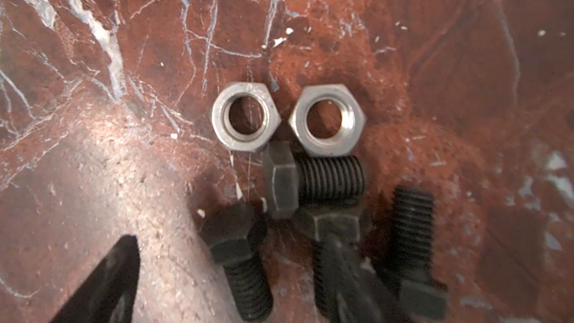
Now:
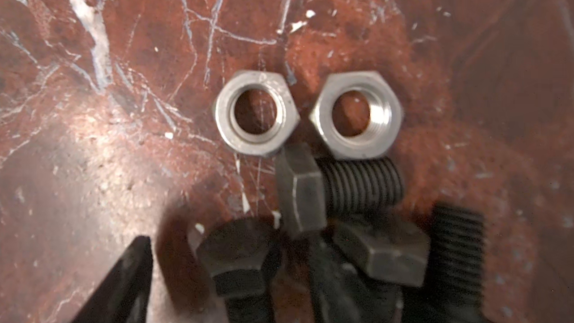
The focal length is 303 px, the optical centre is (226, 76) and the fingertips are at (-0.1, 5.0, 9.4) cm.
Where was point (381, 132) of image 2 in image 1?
[346, 135]
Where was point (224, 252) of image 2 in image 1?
[219, 229]
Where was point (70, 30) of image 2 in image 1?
[90, 50]
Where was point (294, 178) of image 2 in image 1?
[274, 168]
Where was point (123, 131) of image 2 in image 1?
[136, 134]
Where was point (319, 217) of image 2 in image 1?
[293, 201]
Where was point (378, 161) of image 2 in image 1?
[345, 158]
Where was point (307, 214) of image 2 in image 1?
[283, 198]
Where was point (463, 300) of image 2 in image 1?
[415, 264]
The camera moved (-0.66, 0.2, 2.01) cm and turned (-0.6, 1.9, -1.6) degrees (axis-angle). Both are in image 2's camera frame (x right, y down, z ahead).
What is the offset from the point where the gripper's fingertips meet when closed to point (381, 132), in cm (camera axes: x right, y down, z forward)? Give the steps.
Same point in image 1: (346, 135)
Lens distortion: small
Without the rotation = (346, 135) rotated by (0.6, -1.9, 1.6) degrees = (333, 134)
Parallax in x = 333 − 381 = -48 px
Pixels from centre = 333 − 226 = 107 px
Depth = (focal length × move right − pixels from centre × move ahead) / parallax = (303 × (-0.66) − 107 × 2.01) / (-48) = (-199.98 − 215.07) / (-48) = -415.05 / (-48) = 8.6 cm
Right of the camera = (x − centre x) × depth / focal length = (381 − 226) × 8.6 / 303 = 4.4 cm
Down from the camera = (y − centre y) × depth / focal length = (132 − 76) × 8.6 / 303 = 1.6 cm
From the fingertips = (right, down, depth) − fingertips = (4.4, 1.6, 8.6) − (-0.1, 5.0, 9.4) = (4.5, -3.4, -0.8) cm
Would closing now pinch that exact spot? no
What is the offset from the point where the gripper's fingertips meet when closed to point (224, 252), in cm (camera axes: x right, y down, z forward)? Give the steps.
Same point in image 1: (219, 229)
Lens distortion: small
Without the rotation = (219, 229) rotated by (0.6, -1.9, 1.6) degrees = (205, 225)
Parallax in y = 225 − 252 = -27 px
Pixels from centre = 225 − 76 = 149 px
Depth = (focal length × move down − pixels from centre × move ahead) / parallax = (303 × 0.2 − 149 × 2.01) / (-27) = (60.6 − 299.49) / (-27) = -238.89 / (-27) = 8.8 cm
Right of the camera ≈ 0.0 cm
Down from the camera ≈ 4.8 cm
From the fingertips = (right, down, depth) − fingertips = (0.0, 4.8, 8.8) − (-0.1, 5.0, 9.4) = (0.1, -0.2, -0.6) cm
Would closing now pinch that exact spot? yes
